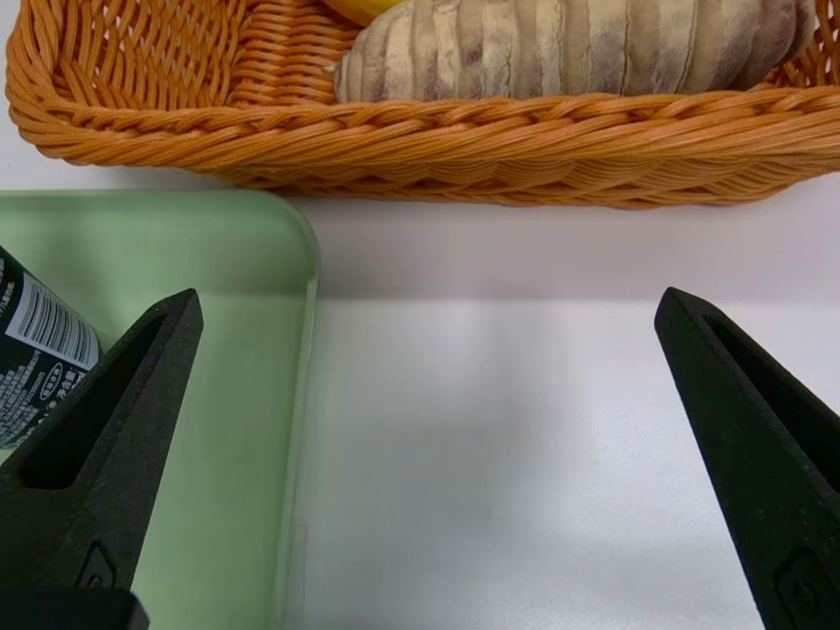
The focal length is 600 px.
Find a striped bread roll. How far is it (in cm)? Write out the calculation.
Location: (571, 49)
Edges: (346, 52), (807, 41)
Size in pixels = √((807 − 346)² + (52 − 41)²) = 461 px
Physical size ≈ 14.3 cm
Depth = focal length × physical size / size in pixels = 600 × 14.3 / 461 = 18.6 cm
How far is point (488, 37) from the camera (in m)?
0.176
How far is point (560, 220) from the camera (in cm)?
24.2
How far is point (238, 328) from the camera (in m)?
0.238
